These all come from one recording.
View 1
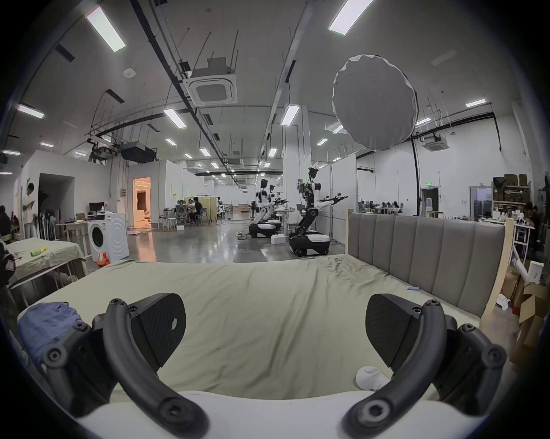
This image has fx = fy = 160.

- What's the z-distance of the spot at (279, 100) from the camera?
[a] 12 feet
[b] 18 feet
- b
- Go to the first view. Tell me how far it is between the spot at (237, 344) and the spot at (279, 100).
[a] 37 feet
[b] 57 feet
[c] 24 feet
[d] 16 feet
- c
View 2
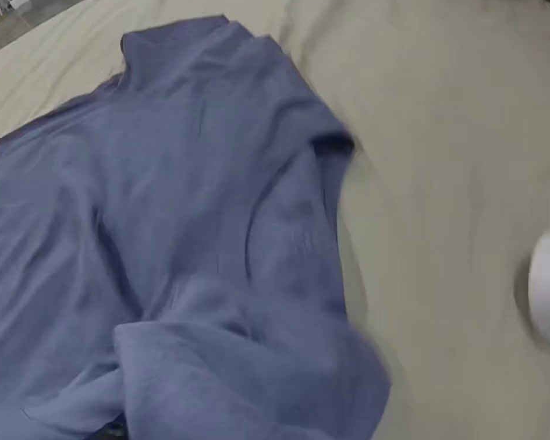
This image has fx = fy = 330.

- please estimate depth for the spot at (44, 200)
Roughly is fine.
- 1 foot
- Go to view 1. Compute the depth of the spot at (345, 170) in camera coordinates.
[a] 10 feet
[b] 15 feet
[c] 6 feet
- a
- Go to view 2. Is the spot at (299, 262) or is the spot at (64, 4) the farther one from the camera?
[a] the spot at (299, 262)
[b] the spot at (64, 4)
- b
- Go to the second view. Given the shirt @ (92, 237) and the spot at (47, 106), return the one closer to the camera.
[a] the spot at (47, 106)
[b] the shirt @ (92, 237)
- b
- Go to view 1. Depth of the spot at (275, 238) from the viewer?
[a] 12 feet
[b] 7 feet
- a
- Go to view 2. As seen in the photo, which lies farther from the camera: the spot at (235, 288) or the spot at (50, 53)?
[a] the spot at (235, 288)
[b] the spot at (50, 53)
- b
